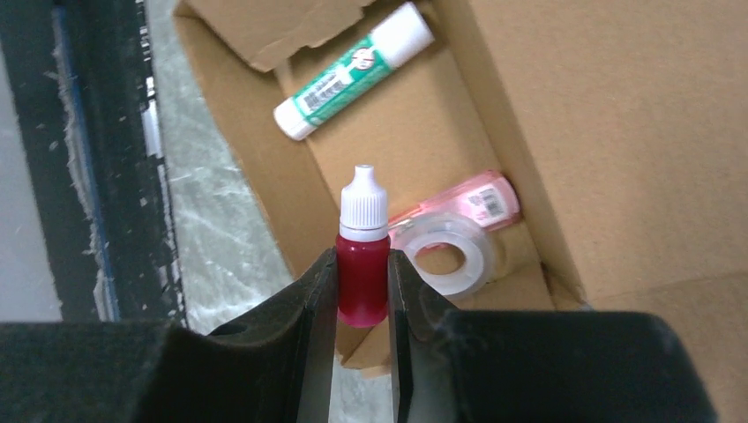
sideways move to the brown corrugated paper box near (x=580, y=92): 7 centimetres to the right.
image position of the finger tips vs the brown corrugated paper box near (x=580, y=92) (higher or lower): Lower.
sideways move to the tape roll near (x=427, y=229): 3 centimetres to the right.
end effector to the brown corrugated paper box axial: 2 centimetres.
